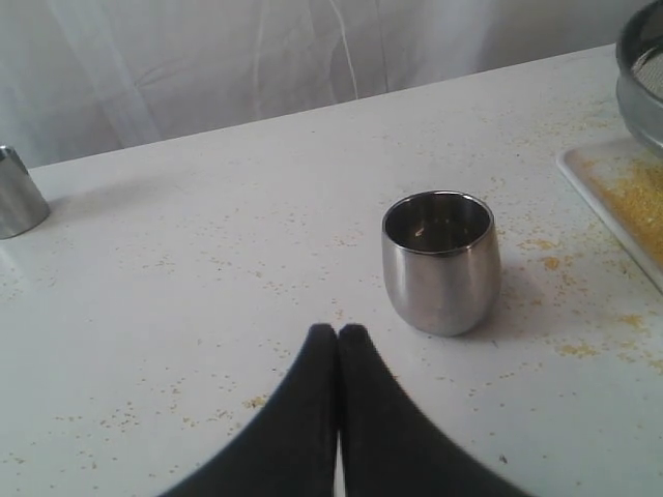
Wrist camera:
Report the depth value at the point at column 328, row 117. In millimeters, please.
681
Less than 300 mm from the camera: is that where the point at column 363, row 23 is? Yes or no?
No.
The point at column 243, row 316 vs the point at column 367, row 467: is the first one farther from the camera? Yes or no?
Yes.
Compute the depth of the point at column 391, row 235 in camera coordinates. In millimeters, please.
316
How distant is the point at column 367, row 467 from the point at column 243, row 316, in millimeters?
317
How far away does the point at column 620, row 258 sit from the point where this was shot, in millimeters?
357
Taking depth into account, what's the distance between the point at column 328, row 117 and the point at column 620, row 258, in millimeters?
417
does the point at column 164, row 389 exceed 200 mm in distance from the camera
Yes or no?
Yes.
